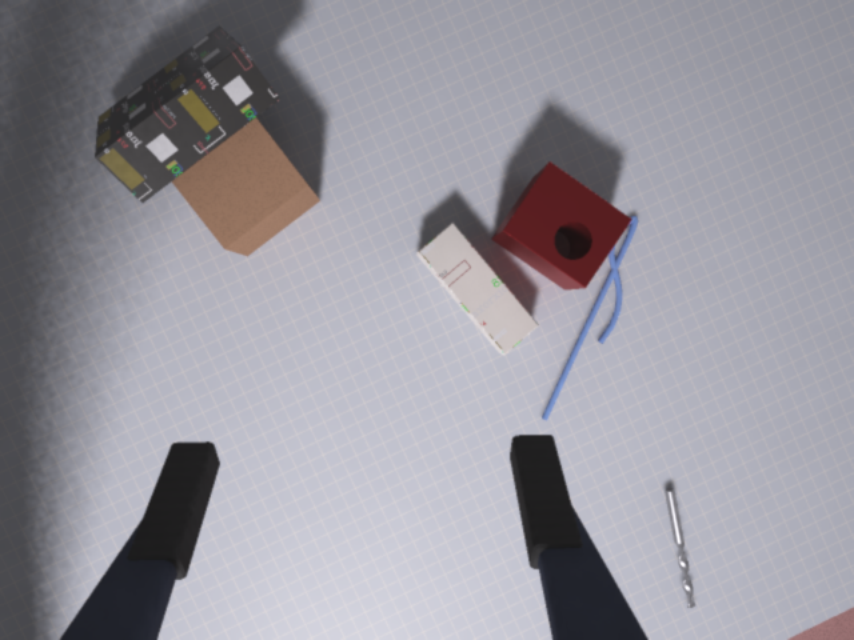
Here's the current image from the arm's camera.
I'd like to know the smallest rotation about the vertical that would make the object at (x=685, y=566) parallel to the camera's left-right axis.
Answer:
79 degrees
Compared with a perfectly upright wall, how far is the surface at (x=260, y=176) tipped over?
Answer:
90 degrees
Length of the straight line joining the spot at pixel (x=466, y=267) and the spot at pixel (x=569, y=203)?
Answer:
7.4 centimetres
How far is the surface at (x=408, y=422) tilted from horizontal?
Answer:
0 degrees
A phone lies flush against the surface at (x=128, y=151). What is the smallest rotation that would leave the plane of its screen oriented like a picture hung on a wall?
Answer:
53 degrees
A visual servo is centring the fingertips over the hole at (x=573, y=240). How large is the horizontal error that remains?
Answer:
13.4 centimetres
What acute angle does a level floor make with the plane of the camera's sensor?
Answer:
3 degrees
